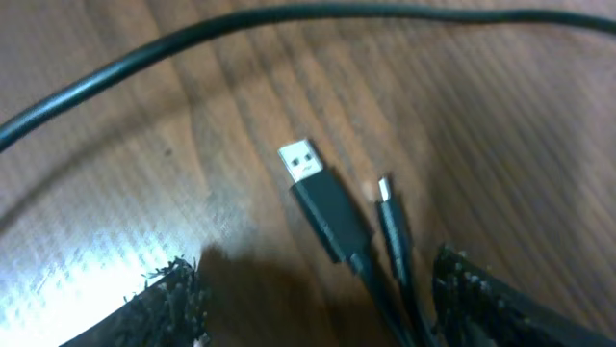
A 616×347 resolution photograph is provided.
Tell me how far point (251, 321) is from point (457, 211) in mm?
79

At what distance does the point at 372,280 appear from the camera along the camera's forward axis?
0.335 ft

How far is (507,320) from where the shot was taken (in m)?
0.061

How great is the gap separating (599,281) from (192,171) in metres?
0.148

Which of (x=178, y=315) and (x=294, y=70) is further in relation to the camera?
(x=294, y=70)

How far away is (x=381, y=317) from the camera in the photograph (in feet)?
0.335

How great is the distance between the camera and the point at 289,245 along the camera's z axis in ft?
0.340

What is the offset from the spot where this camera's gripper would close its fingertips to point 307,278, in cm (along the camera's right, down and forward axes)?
(0.1, 0.0, 0.8)

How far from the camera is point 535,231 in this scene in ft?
0.364

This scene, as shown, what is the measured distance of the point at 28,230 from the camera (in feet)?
0.321

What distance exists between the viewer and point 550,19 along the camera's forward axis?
0.124 metres

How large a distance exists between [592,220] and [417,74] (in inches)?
3.28

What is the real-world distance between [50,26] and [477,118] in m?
0.158

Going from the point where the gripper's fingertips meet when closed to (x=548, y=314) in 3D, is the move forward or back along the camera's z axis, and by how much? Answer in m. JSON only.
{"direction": "back", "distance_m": 0.036}

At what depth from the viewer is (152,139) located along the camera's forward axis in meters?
0.106

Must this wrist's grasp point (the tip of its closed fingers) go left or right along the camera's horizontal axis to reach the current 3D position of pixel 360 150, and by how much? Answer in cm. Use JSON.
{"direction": "right", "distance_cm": 2.0}

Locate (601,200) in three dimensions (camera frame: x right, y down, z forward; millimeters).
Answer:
(110, 10, 115)

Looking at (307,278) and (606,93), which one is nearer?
(307,278)

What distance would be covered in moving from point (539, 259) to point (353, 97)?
0.087 meters

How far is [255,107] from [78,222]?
0.069 metres

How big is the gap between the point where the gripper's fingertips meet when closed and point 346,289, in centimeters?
1.6

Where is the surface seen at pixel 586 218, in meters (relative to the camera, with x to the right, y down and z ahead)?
(0.103, 0.017, 0.113)

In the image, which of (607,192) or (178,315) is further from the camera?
(607,192)

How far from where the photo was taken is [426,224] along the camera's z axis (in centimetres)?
10.8

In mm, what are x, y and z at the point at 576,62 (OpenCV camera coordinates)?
(108, -44, 124)
